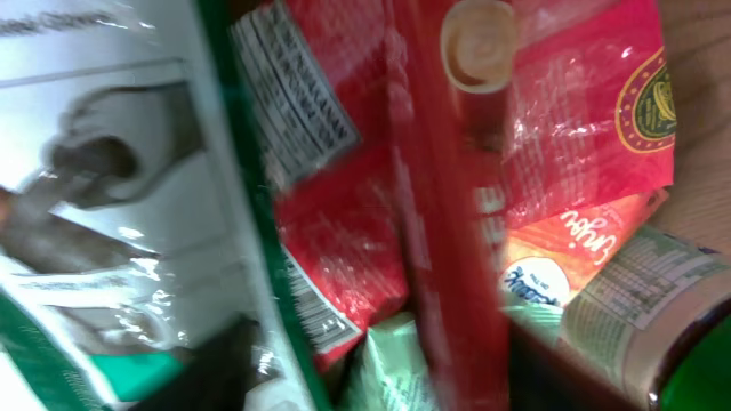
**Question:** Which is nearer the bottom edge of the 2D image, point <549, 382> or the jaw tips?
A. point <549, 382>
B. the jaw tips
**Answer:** A

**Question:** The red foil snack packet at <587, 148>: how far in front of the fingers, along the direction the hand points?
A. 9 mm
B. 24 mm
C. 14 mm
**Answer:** B

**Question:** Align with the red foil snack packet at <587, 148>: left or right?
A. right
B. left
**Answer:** A

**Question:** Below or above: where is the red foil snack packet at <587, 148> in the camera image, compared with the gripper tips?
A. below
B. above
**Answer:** B

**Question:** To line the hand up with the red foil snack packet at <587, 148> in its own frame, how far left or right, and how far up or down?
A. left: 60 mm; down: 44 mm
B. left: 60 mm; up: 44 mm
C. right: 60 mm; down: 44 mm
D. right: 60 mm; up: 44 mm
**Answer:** D

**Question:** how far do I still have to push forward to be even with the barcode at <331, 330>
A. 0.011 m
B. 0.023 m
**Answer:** A

